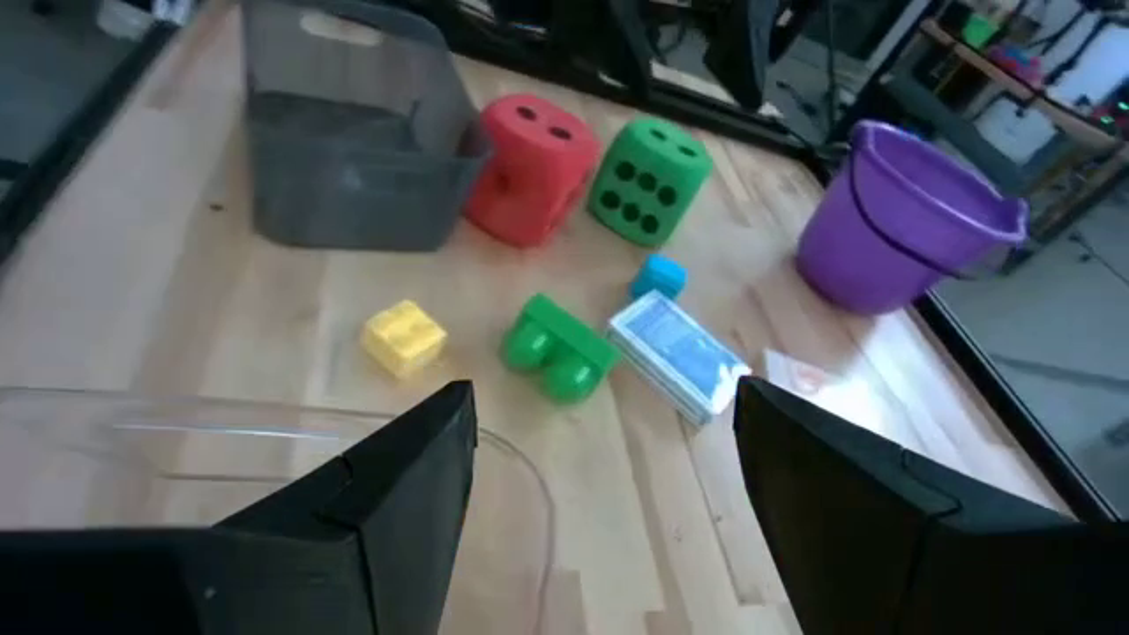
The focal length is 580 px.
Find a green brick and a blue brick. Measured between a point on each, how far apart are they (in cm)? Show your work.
Green brick: at (657, 166), depth ≈ 44.6 cm
Blue brick: at (660, 274), depth ≈ 41.7 cm
Gap across the image ≈ 8.5 cm
Depth gap = 44.6 - 41.7 = 2.9 cm
Distance = sqrt(gap across the image^2 + depth gap^2) = sqrt(8.5^2 + 2.9^2) = 9.0 cm
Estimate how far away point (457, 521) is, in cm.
9.3
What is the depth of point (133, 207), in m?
0.322
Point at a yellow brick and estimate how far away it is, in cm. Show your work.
Location: (401, 336)
Edge pixels: (379, 315), (426, 362)
Apparent size = sqrt((426 - 379)^2 + (362 - 315)^2) = 66 px
Real size ≈ 3.6 cm
Depth = focal length * real size / apparent size = 580 * 3.6 / 66 = 31.6 cm
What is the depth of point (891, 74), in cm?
328.4
